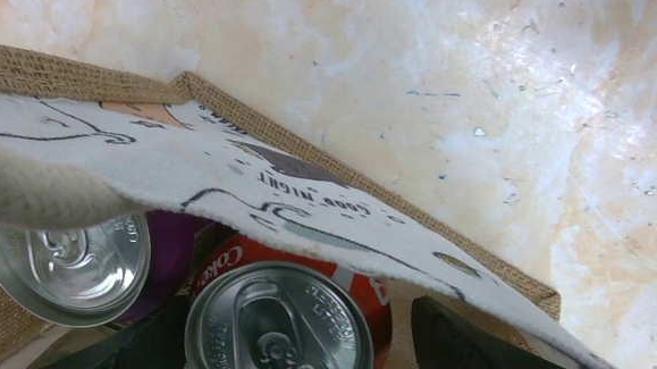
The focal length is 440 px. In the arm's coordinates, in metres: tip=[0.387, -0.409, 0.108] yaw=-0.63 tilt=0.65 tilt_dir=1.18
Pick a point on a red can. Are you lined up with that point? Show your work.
Red can: at (279, 347)
Where the gripper would land, going straight down: (302, 308)
Error right in the image ≈ 0.000 m
Error up in the image ≈ 0.000 m
Image right, in the arm's axes = (cos(yaw), sin(yaw)) = (cos(-0.63), sin(-0.63)) = (0.808, -0.589)
Image up, in the arm's axes = (-sin(yaw), cos(yaw)) = (0.589, 0.808)
Move = error right · image right + error up · image up = 0.000 · (0.808, -0.589) + 0.000 · (0.589, 0.808) = (0.000, 0.000) m
Goal = tip + move = (0.387, -0.409) + (0.000, 0.000) = (0.387, -0.409) m
Distance to move = √(0.000² + 0.000²) = 0.000 m
Lined up (within 0.02 m)? 0.000 < 0.02, so yes
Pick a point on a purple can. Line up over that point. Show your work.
Purple can: at (65, 268)
Where the gripper would land, going straight down: (302, 308)
Error right in the image ≈ -0.063 m
Error up in the image ≈ 0.020 m
Image right, in the arm's axes = (cos(yaw), sin(yaw)) = (cos(-0.63), sin(-0.63)) = (0.808, -0.589)
Image up, in the arm's axes = (-sin(yaw), cos(yaw)) = (0.589, 0.808)
Move = error right · image right + error up · image up = -0.063 · (0.808, -0.589) + 0.020 · (0.589, 0.808) = (-0.039, 0.053) m
Goal = tip + move = (0.387, -0.409) + (-0.039, 0.053) = (0.348, -0.356) m
Distance to move = √((-0.039)² + 0.053²) = 0.066 m
Lined up before moving (within 0.02 m)? 0.066 ≥ 0.02, so no
